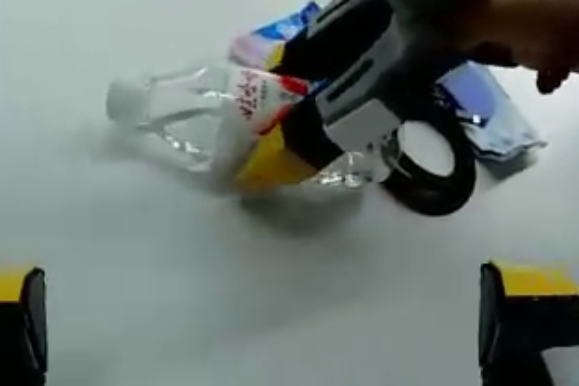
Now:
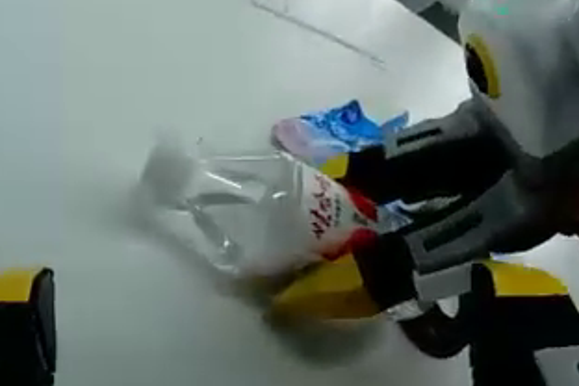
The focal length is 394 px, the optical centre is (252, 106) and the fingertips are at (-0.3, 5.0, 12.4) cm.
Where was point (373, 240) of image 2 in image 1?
[296, 110]
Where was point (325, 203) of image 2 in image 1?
[251, 90]
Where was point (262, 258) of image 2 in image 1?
[221, 153]
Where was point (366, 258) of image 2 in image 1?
[290, 126]
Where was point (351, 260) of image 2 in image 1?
[279, 130]
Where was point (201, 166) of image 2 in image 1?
[150, 92]
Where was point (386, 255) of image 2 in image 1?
[301, 117]
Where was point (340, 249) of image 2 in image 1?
[271, 124]
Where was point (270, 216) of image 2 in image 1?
[222, 116]
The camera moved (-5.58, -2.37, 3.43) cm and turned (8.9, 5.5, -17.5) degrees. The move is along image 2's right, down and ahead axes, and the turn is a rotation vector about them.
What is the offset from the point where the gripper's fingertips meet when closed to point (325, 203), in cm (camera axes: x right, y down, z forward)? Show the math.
Same point in image 1: (251, 90)
Lens distortion: small
Without the rotation = (251, 90) rotated by (-8.9, -5.5, 17.5) degrees = (209, 145)
Shift in x = 209 - 325 = -116 px
Pixels from centre = 209 - 252 = -43 px
Depth = (focal length * move right - pixels from centre * move ahead) / shift = (394 * (-5.58) - (-43) * 3.43) / (-116) = (-2198.52 - (-147.49)) / (-116) = -2051.03 / (-116) = 17.7 cm
Right of the camera: about 3.4 cm
Down from the camera: about 4.5 cm
Offset = (right, down, depth) - fingertips = (3.4, 4.5, 17.7) - (-0.3, 5.0, 12.4) = (3.7, -0.5, 5.3) cm
Between the fingers? no
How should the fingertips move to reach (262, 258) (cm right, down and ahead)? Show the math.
Same point in image 1: (221, 153)
Lens distortion: small
Without the rotation = (221, 153) rotated by (-8.9, -5.5, 17.5) degrees = (159, 199)
Shift in x = 159 - 262 = -103 px
Pixels from centre = 159 - 252 = -93 px
Depth = (focal length * move right - pixels from centre * move ahead) / shift = (394 * (-5.58) - (-93) * 3.43) / (-103) = (-2198.52 - (-318.99)) / (-103) = -1879.53 / (-103) = 18.2 cm
Right of the camera: about 0.5 cm
Down from the camera: about 7.5 cm
Offset = (right, down, depth) - fingertips = (0.5, 7.5, 18.2) - (-0.3, 5.0, 12.4) = (0.8, 2.5, 5.8) cm
Between the fingers? no
